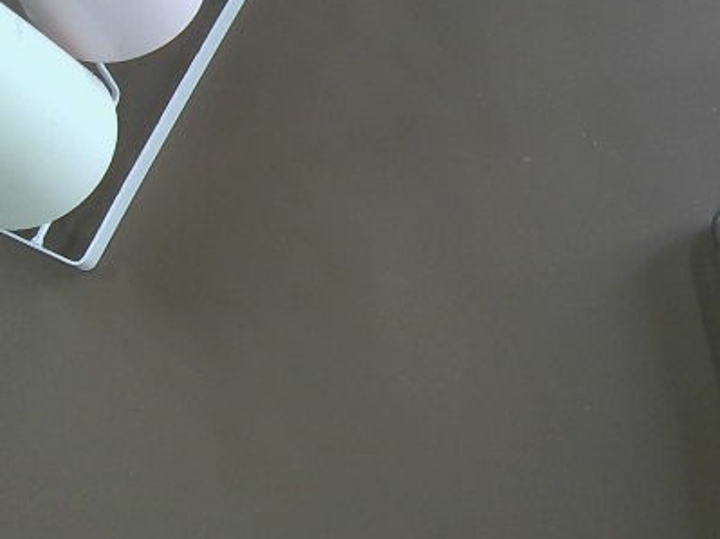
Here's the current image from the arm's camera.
### What's the camera depth reading for the spot at (540, 42)?
approx. 42.5 cm

### Estimate the distance from the camera to the spot at (587, 273).
approx. 39.9 cm

### Distance of the spot at (587, 273) relative to the spot at (224, 26)?
approx. 22.2 cm

### How much distance separates the camera from the spot at (477, 213)?
approx. 40.8 cm

